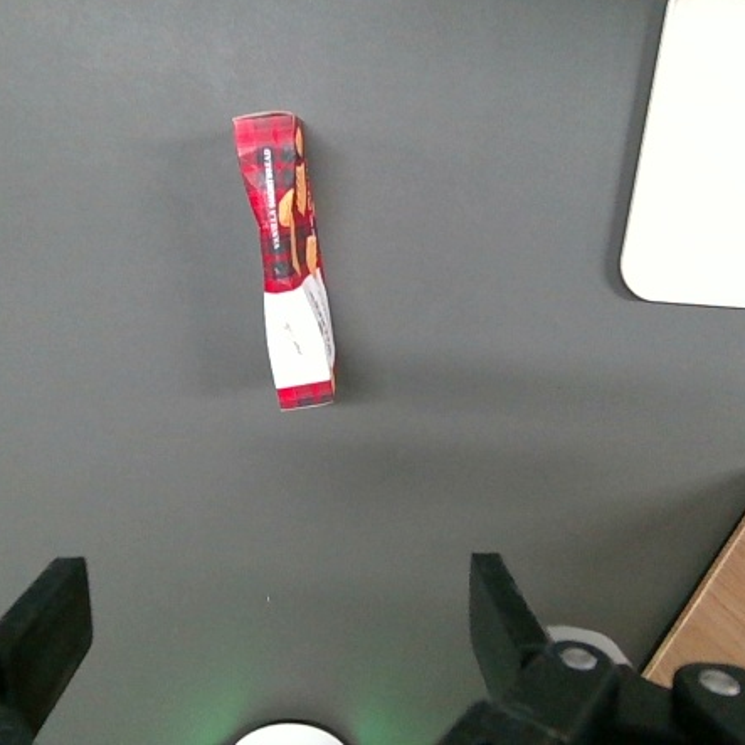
> left/right distance from the fingertips to the tartan-patterned box at (271, 135)
Measure in centimetres. Use signs: + is left.
2.1
> What vertical offset, in the gripper frame, lies between the tartan-patterned box at (271, 135) and the gripper's approach axis? Measure in centimetres. Use signs: + is down.
-14.9
> How far in the gripper's pointing direction does the tartan-patterned box at (271, 135) lie beyond the fingertips? Measure in centimetres.
30.8
